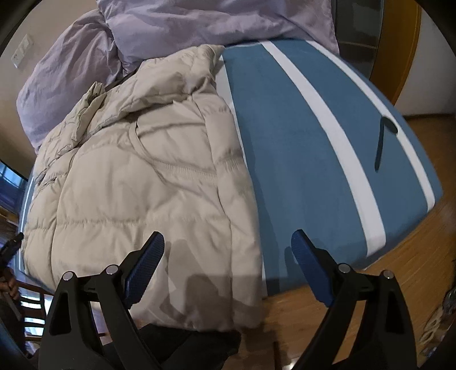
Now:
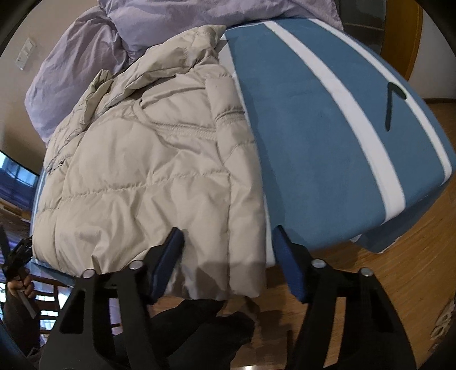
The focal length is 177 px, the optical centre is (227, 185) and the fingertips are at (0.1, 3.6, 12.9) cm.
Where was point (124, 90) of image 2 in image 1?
[119, 112]
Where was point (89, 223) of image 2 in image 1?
[93, 257]
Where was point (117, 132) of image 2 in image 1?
[114, 162]
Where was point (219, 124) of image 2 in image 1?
[220, 169]
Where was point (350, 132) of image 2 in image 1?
[342, 175]
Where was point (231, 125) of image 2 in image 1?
[232, 171]
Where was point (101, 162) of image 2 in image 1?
[98, 192]
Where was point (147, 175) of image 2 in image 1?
[147, 213]
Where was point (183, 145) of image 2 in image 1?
[184, 186]
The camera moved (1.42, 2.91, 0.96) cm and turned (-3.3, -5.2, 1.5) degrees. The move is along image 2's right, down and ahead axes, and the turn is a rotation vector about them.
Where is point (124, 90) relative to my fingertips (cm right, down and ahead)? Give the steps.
Match in image 1: (119, 112)
Lens distortion: too large to triangulate
Estimated depth ≈ 20.1 cm
Right of the camera ≈ -15.1 cm
Down from the camera ≈ -14.0 cm
Offset = (right, down, depth) - fingertips = (-15.1, -14.0, 20.1) - (0.1, 3.6, 12.9) = (-15.2, -17.6, 7.2) cm
Would the fingertips close on that exact spot? no
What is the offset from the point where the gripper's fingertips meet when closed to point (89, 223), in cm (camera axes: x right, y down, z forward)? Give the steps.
Match in image 1: (93, 257)
Lens distortion: too large to triangulate
Estimated depth ≈ 13.6 cm
Right of the camera ≈ -13.9 cm
Down from the camera ≈ 3.9 cm
Offset = (right, down, depth) - fingertips = (-13.9, 3.9, 13.6) - (0.1, 3.6, 12.9) = (-14.0, 0.3, 0.7) cm
Would the fingertips close on that exact spot? no
